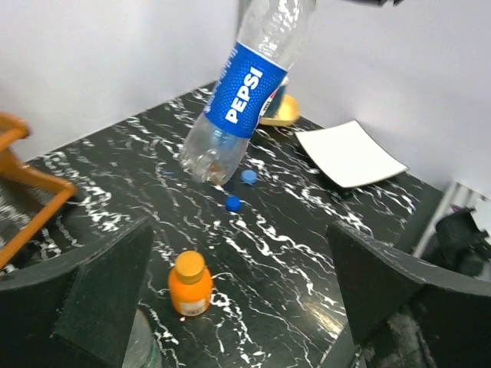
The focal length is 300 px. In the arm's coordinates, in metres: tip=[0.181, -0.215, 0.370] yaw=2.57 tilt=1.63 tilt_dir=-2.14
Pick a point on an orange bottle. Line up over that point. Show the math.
Orange bottle: at (189, 277)
Going straight down, the gripper lands: below the image
Error right in the image ≈ -0.048 m
Error up in the image ≈ 0.096 m
Image right, in the arm's axes = (cos(yaw), sin(yaw)) = (cos(2.57), sin(2.57)) = (-0.841, 0.541)
Image up, in the arm's axes = (-sin(yaw), cos(yaw)) = (-0.541, -0.841)
Move = error right · image right + error up · image up = -0.048 · (-0.841, 0.541) + 0.096 · (-0.541, -0.841) = (-0.012, -0.107) m
New position = tip + move = (0.181, -0.215) + (-0.012, -0.107) = (0.169, -0.322) m
Length of the move = √((-0.012)² + (-0.107)²) = 0.108 m
Lined up before the move (within 0.02 m)? 0.108 ≥ 0.02, so no
